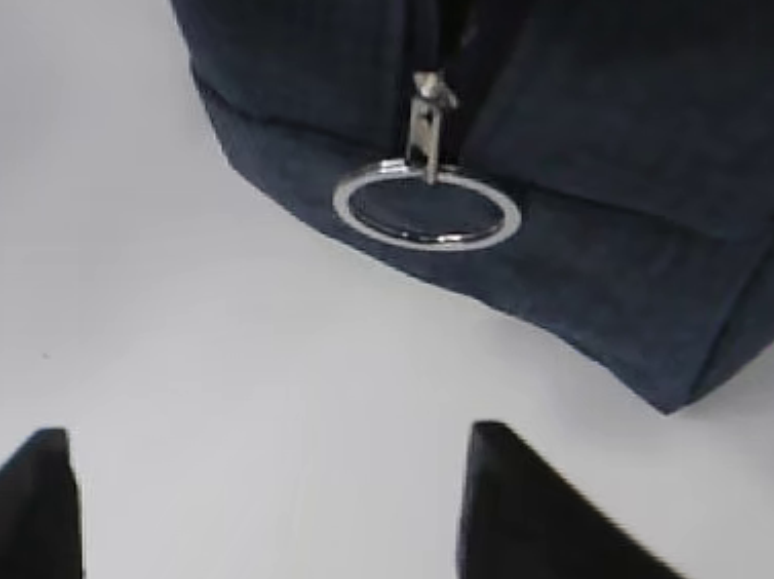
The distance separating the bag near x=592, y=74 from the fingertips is 6 centimeters.
